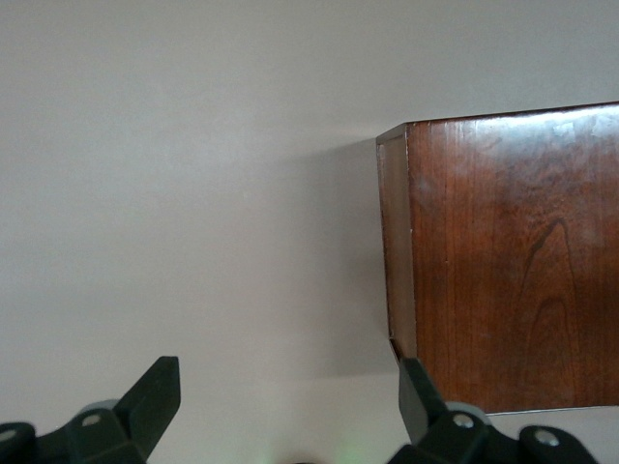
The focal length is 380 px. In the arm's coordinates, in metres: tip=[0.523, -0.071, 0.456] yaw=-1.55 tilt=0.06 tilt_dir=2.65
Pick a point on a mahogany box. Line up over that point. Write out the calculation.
Mahogany box: at (504, 251)
Going straight down, the gripper lands at: (315, 233)
Error right in the picture ≈ 0.210 m
Error up in the picture ≈ 0.006 m (measured parallel to the ground, though from here the point appears below the landing spot)
Picture right, in the arm's axes = (cos(yaw), sin(yaw)) = (cos(-1.55), sin(-1.55)) = (0.021, -1.000)
Picture up, in the arm's axes = (-sin(yaw), cos(yaw)) = (1.000, 0.021)
Move = error right × picture right + error up × picture up = 0.210 × (0.021, -1.000) + 0.006 × (1.000, 0.021) = (0.010, -0.210) m
New position = tip + move = (0.523, -0.071) + (0.010, -0.210) = (0.533, -0.281) m
Length of the move = √(0.010² + (-0.210)²) = 0.210 m
Lined up to begin with (within 0.02 m)? 0.210 ≥ 0.02, so no
